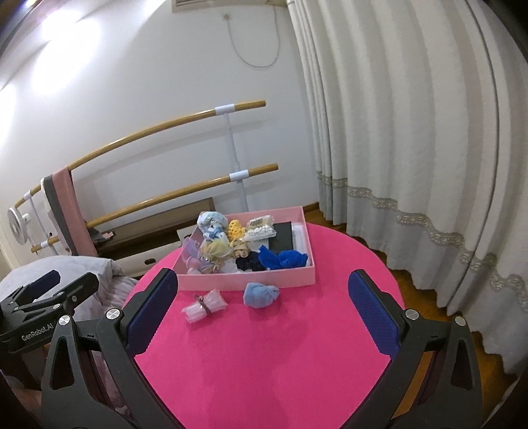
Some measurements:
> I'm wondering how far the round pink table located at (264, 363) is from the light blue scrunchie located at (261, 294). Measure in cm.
About 11.2 cm.
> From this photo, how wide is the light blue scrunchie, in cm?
About 5.4 cm.
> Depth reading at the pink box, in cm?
About 34.5 cm.
